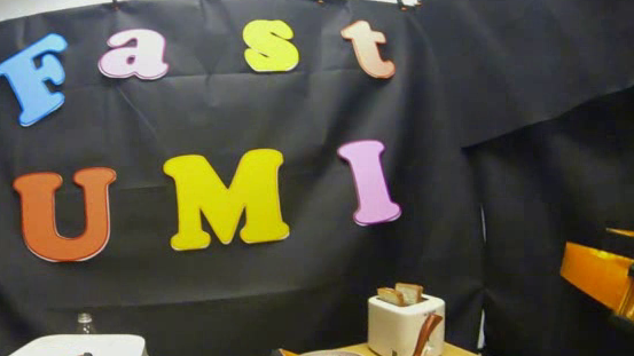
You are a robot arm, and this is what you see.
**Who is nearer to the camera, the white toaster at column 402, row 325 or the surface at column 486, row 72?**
That's the white toaster at column 402, row 325.

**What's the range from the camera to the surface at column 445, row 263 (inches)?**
43.6 in from the camera.

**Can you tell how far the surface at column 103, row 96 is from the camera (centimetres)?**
95.5 cm from the camera.

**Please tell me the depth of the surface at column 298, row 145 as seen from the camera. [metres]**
1.124 m from the camera.

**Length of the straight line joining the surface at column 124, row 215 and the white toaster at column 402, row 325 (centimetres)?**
approx 79.3 cm

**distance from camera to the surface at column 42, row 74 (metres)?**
Close to 0.898 m.

